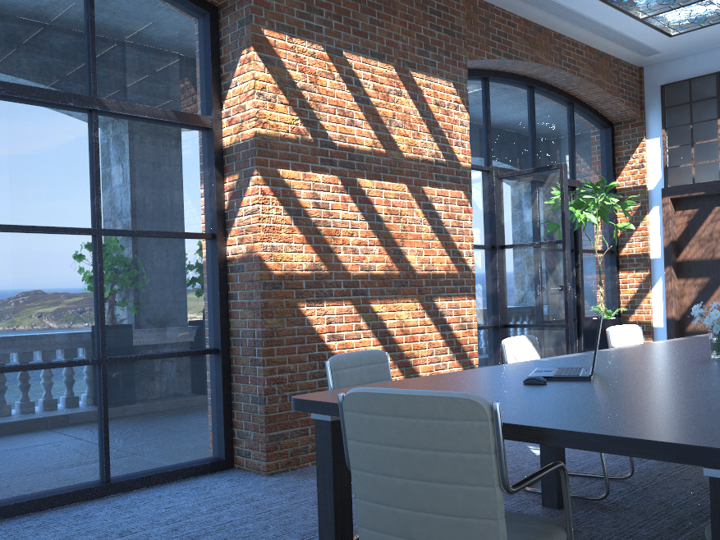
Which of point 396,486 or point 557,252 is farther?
point 557,252

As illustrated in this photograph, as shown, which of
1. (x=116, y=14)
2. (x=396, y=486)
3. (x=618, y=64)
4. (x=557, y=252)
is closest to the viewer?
(x=396, y=486)

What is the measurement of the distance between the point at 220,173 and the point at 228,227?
0.40 m

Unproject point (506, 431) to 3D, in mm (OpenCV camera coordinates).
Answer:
(438, 483, 2166)

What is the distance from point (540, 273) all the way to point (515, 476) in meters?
3.06

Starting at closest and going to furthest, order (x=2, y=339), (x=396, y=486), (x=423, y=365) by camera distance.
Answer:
(x=396, y=486) < (x=2, y=339) < (x=423, y=365)

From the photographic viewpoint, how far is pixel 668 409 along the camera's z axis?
2306 mm

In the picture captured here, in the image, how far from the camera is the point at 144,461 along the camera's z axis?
484 centimetres

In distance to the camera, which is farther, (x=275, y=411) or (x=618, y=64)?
(x=618, y=64)

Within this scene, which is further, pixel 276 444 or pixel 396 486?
pixel 276 444

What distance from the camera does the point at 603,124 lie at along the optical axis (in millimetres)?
9430

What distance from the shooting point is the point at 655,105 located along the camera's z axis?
922 centimetres

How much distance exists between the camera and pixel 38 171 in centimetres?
448

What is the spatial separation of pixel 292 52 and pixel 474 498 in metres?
4.03

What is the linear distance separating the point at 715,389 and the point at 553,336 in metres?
4.57

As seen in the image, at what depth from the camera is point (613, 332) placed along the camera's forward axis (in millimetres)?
5474

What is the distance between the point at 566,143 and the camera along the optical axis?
29.1 ft

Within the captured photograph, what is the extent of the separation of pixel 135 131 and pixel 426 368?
9.81ft

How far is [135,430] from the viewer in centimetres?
481

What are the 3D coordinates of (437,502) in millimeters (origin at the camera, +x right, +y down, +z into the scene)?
(226, 682, 2111)

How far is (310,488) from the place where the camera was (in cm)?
459

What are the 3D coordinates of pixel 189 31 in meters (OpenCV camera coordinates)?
(-1.23, -1.71, 5.28)

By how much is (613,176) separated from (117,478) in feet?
23.9
